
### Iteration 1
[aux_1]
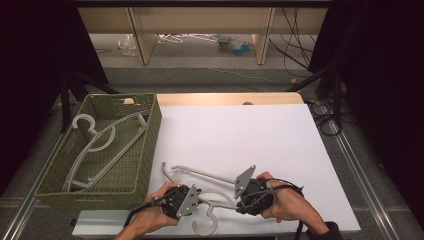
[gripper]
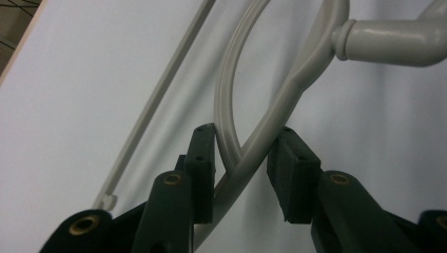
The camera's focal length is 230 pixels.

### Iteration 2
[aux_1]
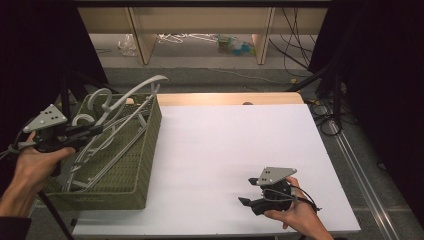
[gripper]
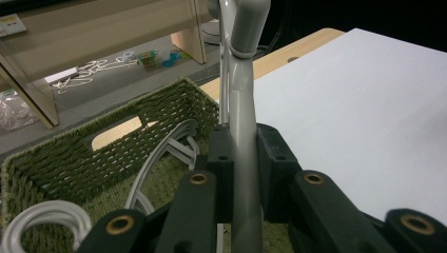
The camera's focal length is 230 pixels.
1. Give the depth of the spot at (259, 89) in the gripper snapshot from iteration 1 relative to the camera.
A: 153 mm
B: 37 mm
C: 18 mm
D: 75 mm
A
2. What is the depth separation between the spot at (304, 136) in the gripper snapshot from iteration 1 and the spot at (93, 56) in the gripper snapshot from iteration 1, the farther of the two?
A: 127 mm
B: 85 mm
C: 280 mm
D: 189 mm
A
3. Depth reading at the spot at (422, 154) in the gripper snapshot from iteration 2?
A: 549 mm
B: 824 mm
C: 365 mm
C
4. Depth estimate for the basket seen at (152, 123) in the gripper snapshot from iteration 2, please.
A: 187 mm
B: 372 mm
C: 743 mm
B
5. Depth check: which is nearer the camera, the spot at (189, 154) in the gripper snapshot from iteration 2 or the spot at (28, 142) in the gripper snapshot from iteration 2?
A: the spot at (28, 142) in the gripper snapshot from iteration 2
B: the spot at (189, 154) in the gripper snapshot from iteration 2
B
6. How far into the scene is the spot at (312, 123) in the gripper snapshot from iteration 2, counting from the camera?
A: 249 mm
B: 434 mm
B
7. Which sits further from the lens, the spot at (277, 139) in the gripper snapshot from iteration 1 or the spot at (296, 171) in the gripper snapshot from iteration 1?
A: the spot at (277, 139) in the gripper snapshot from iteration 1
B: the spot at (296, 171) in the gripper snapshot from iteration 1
A
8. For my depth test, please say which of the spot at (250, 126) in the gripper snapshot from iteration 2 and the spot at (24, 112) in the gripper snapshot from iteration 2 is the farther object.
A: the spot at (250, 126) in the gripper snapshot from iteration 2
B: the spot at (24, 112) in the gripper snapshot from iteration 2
B
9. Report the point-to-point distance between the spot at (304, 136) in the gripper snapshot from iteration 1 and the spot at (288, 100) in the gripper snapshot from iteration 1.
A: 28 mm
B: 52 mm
B
